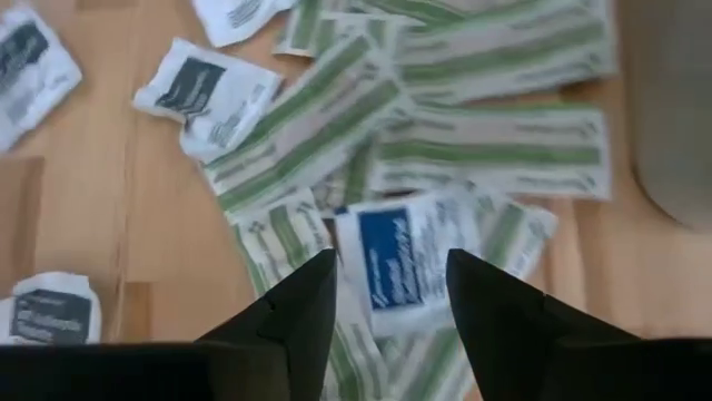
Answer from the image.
Measured from the camera, the blue label at (403, 267) is 13.3 cm away.
The camera's distance to the spot at (463, 310) comes out to 9.1 cm.
The spot at (17, 127) sits deeper in the scene than the spot at (639, 41), by 2.9 cm.
The distance from the spot at (315, 48) to the blue label at (403, 267) is 9.6 cm.
The spot at (463, 310) and the spot at (16, 295) sit about 17.9 cm from each other.
The estimated depth of the spot at (296, 245) from the camera is 13.8 cm.
The distance between the lens and the spot at (16, 295) is 14.8 cm.
